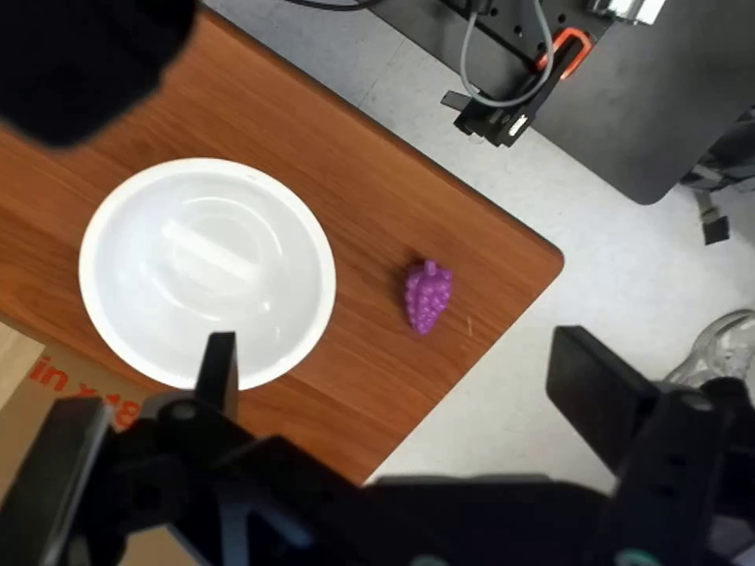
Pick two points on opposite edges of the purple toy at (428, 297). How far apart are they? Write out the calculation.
Physical span: about 3.8 cm
Opposite edges: (406, 293), (447, 301)
Apparent span = sqrt((447 - 406)^2 + (301 - 293)^2) = 42 px
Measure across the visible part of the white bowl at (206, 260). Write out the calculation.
Physical span: about 21.3 cm
Opposite edges: (78, 271), (334, 275)
Apparent span = sqrt((334 - 78)^2 + (275 - 271)^2) = 256 px
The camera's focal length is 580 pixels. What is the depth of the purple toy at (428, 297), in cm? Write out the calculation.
Depth = focal length * physical span / apparent span = 580 * 3.8 / 42 = 52.5 cm
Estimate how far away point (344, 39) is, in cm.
116.5
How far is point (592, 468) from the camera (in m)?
1.630
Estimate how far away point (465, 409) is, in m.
1.565
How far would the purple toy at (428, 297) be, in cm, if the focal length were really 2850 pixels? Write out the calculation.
Depth = focal length * physical span / apparent span = 2850 * 3.8 / 42 = 257.9 cm
